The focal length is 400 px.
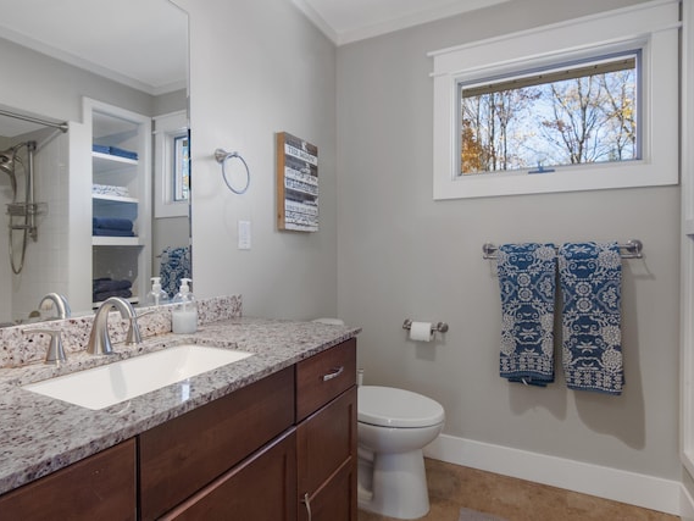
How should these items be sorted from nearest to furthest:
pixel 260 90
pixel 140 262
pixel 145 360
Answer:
pixel 145 360
pixel 140 262
pixel 260 90

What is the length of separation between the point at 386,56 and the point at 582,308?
5.76ft

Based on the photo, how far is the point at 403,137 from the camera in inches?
93.4

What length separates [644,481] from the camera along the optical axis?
6.19 ft

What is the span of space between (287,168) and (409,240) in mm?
828

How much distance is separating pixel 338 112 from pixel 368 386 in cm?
168

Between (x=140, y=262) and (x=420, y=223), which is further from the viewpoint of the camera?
(x=420, y=223)

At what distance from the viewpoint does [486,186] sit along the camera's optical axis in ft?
7.11

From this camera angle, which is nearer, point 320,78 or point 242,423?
point 242,423

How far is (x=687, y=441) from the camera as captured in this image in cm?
175

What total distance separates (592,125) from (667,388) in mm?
1312

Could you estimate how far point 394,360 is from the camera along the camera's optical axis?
2.42 metres

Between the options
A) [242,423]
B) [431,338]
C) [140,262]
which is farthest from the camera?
[431,338]

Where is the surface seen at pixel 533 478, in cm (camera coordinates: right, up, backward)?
(95, -112, -207)

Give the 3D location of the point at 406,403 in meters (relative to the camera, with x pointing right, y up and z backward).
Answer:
(0.28, -0.66, -1.87)

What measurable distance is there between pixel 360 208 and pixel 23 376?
1889 mm

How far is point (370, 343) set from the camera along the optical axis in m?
2.48

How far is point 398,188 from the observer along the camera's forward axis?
94.4 inches

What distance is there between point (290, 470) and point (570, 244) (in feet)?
5.35

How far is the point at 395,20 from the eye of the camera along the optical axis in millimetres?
2356

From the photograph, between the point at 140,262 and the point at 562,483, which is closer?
the point at 140,262

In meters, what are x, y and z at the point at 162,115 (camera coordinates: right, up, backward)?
(-0.66, 0.52, -1.45)

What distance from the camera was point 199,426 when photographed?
80cm
